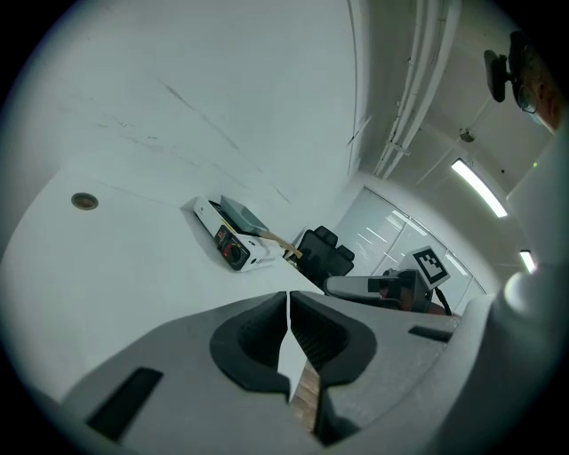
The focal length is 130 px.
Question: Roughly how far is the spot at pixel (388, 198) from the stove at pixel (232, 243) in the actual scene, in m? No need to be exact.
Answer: The distance is about 2.8 m.

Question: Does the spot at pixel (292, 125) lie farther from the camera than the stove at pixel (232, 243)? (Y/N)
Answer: Y.

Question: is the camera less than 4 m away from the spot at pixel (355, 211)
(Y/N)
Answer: Y.

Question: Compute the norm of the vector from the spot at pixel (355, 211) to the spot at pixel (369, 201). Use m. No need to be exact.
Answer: Around 0.4 m, point to point.

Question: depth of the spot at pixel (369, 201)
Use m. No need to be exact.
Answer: Its depth is about 2.3 m.

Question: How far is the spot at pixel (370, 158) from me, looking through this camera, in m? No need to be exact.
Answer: It's about 2.2 m away.

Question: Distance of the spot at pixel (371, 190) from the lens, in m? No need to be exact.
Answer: Roughly 2.3 m from the viewpoint.

